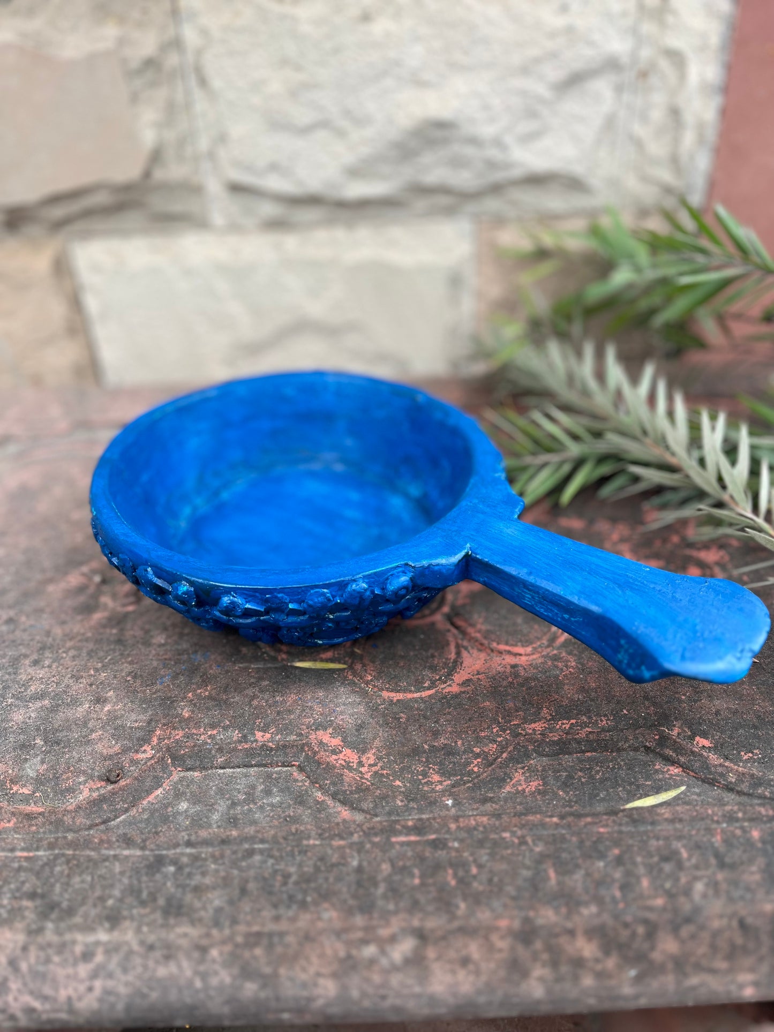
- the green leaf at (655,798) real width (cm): 0.3
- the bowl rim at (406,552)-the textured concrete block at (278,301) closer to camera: bowl rim
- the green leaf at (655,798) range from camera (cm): 36.2
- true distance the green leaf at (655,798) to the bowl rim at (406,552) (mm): 113
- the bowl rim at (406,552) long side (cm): 14.5
